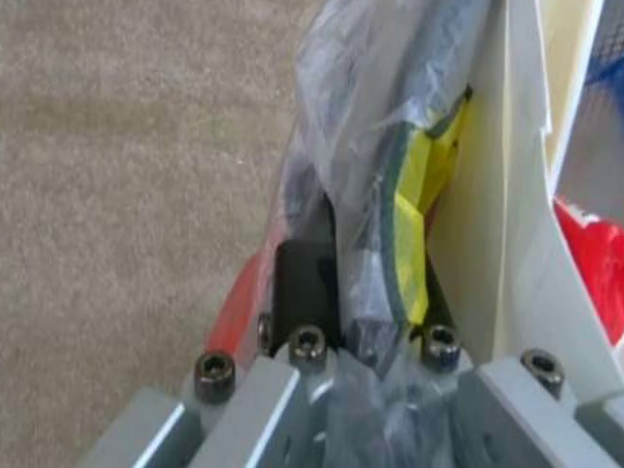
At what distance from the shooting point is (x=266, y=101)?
608mm

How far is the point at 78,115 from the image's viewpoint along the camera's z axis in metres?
0.495

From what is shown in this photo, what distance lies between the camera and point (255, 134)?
1.899ft

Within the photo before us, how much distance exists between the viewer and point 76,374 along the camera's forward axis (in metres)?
0.394

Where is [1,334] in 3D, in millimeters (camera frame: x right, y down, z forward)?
(-262, 64, 385)

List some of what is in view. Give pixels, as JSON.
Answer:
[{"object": "red wrapper", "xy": [609, 260]}]

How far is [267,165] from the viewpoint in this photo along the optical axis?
56.6cm

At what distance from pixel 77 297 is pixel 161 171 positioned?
0.136 m

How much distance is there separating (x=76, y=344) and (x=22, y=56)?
0.263 metres

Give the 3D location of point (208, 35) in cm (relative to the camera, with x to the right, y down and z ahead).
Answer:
(-13.7, -19.7, 61.2)

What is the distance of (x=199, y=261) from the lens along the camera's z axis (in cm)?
47.9

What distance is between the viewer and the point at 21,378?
0.378 meters

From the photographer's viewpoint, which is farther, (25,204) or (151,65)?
(151,65)

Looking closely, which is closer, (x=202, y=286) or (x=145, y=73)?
(x=202, y=286)

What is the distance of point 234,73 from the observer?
602mm

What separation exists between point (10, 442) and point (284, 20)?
532mm

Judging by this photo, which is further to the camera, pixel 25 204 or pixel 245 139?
pixel 245 139

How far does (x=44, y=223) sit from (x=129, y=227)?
76 millimetres
